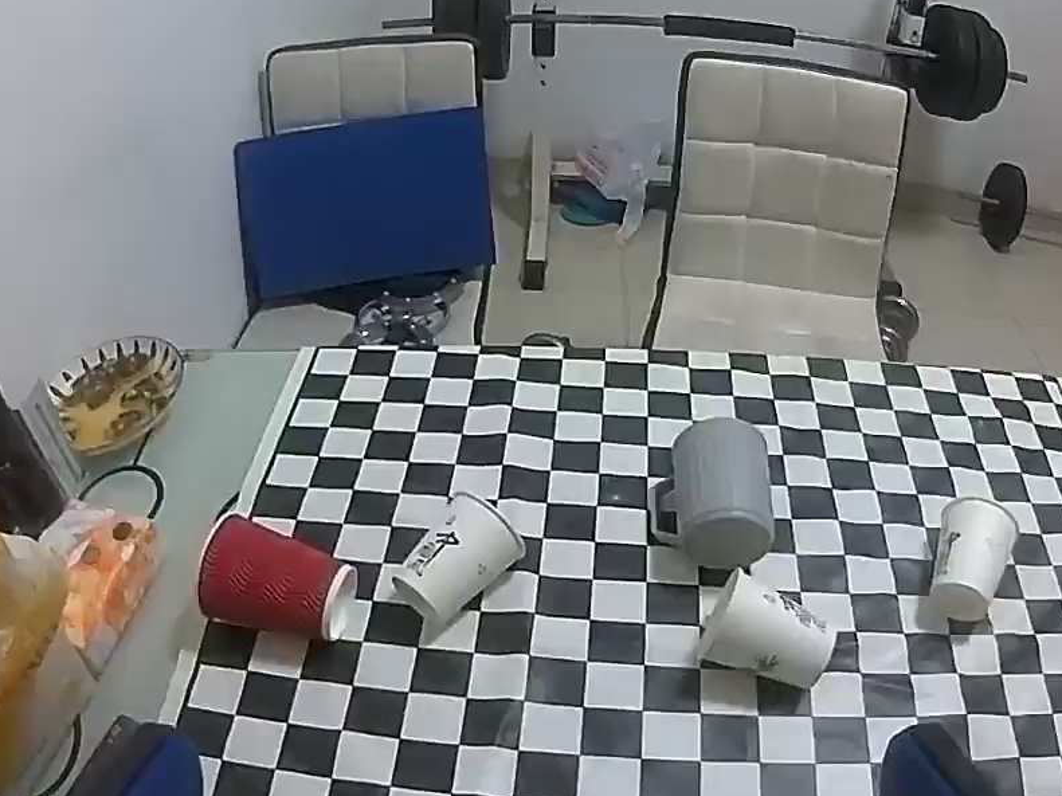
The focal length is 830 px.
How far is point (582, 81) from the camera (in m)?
2.25
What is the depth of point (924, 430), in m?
0.80
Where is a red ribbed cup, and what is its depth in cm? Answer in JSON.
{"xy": [259, 579], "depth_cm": 59.9}
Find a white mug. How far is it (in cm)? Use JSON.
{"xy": [759, 627], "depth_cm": 58.0}
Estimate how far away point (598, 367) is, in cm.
86.1
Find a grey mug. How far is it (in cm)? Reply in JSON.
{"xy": [714, 505], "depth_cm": 64.0}
